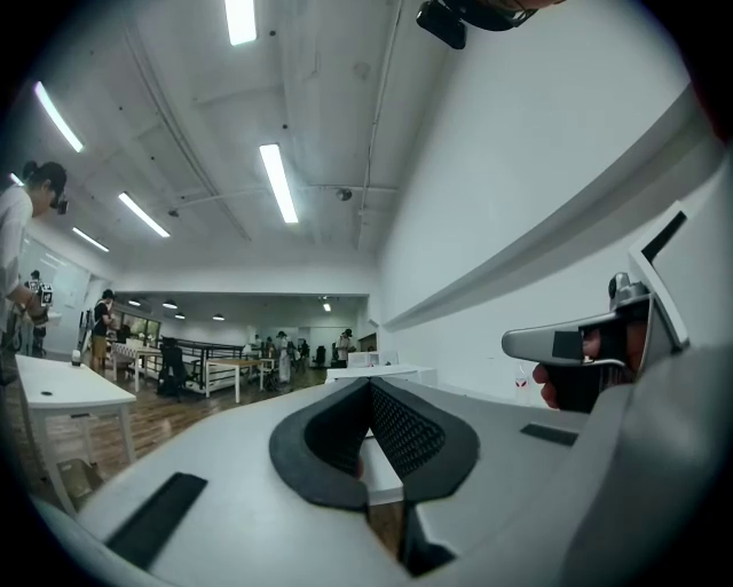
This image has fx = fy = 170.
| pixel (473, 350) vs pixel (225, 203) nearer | pixel (473, 350) |
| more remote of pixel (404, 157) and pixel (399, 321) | pixel (399, 321) |
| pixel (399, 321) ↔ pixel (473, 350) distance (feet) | 5 |
